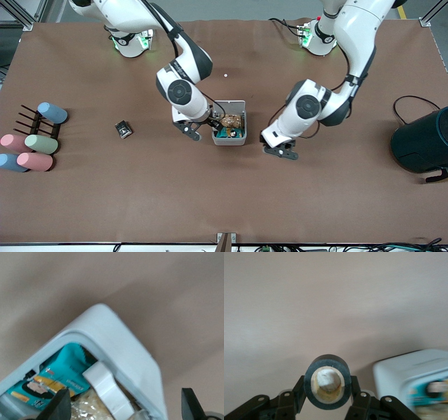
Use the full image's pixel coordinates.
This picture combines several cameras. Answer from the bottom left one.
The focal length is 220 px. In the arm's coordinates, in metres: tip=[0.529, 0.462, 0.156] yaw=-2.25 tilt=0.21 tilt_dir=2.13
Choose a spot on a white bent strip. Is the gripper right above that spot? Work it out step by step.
White bent strip: pixel (106, 395)
Where the gripper would land: (130, 369)
Gap right in the image ≈ -0.019 m
Gap up in the image ≈ -0.013 m
Image right, in the arm's axes = (cos(yaw), sin(yaw)) = (cos(-2.25), sin(-2.25)) = (-0.628, -0.778)
Image up, in the arm's axes = (-sin(yaw), cos(yaw)) = (0.778, -0.628)
Move = gap right × image right + gap up × image up = -0.019 × (-0.628, -0.778) + (-0.013) × (0.778, -0.628) = (0.002, 0.023) m
Target = tip + move = (0.529, 0.462) + (0.002, 0.023) = (0.531, 0.485) m
Distance to move = √(0.002² + 0.023²) = 0.023 m
Lined up (within 0.02 m)? 0.023 ≥ 0.02, so no
